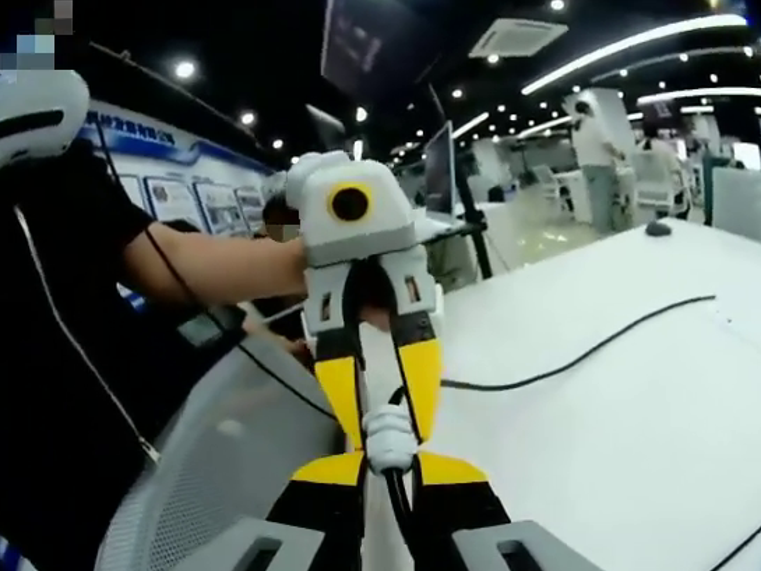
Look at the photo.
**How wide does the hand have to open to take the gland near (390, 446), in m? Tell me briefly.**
The width of the gland near (390, 446) is 0.019 m.

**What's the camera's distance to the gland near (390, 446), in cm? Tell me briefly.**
The distance between the lens and the gland near (390, 446) is 10.5 cm.

